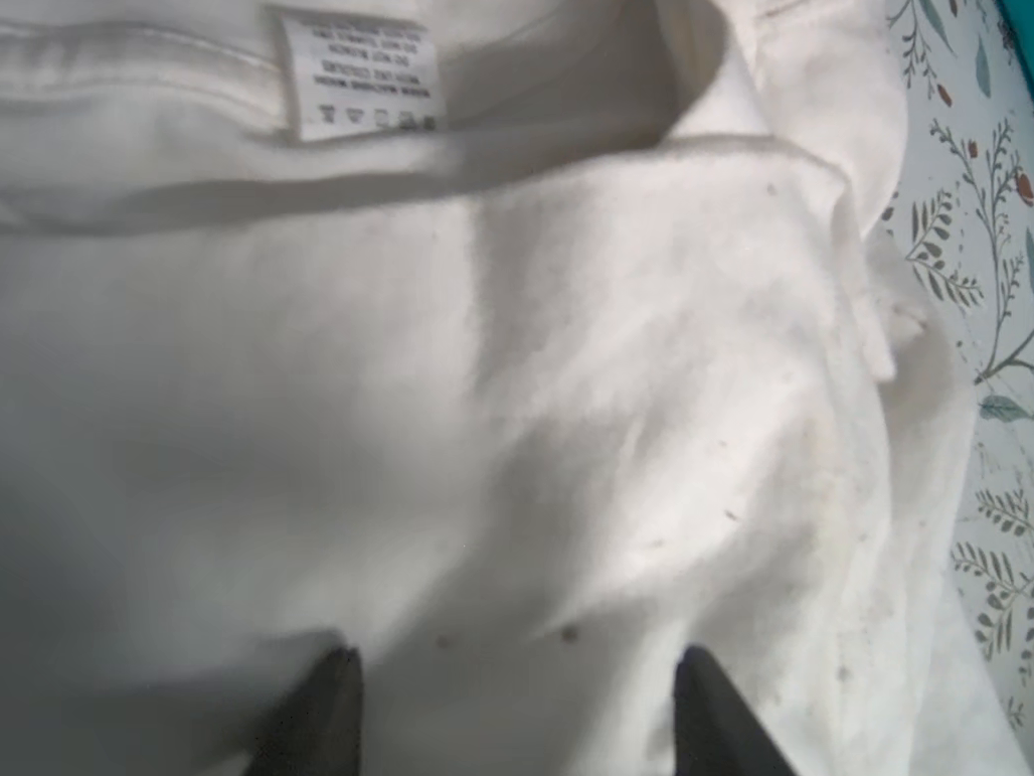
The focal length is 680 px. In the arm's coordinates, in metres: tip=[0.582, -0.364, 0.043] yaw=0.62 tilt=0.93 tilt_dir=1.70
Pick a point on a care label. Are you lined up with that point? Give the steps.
Care label: at (361, 60)
Spot straight below the gripper: (446, 675)
Offset right in the image ≈ -0.023 m
Offset up in the image ≈ 0.096 m
Image right, in the arm's axes = (cos(yaw), sin(yaw)) = (cos(0.62), sin(0.62)) = (0.814, 0.581)
Image up, in the arm's axes = (-sin(yaw), cos(yaw)) = (-0.581, 0.814)
Move = offset right * image right + offset up * image up = -0.023 * (0.814, 0.581) + 0.096 * (-0.581, 0.814) = (-0.074, 0.065) m
Target = tip + move = (0.582, -0.364) + (-0.074, 0.065) = (0.508, -0.299) m
Length of the move = sqrt((-0.074)^2 + 0.065^2) = 0.098 m
Lined up (within 0.02 m)? 0.098 >= 0.02, so no
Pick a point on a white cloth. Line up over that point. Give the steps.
White cloth: at (59, 396)
Spot straight below the gripper: (446, 675)
Offset right in the image ≈ -0.059 m
Offset up in the image ≈ 0.036 m
Image right, in the arm's axes = (cos(yaw), sin(yaw)) = (cos(0.62), sin(0.62)) = (0.814, 0.581)
Image up, in the arm's axes = (-sin(yaw), cos(yaw)) = (-0.581, 0.814)
Move = offset right * image right + offset up * image up = -0.059 * (0.814, 0.581) + 0.036 * (-0.581, 0.814) = (-0.069, -0.005) m
Target = tip + move = (0.582, -0.364) + (-0.069, -0.005) = (0.513, -0.369) m
Length of the move = sqrt((-0.069)^2 + (-0.005)^2) = 0.069 m
Lined up already (within 0.02 m)? 0.069 >= 0.02, so no
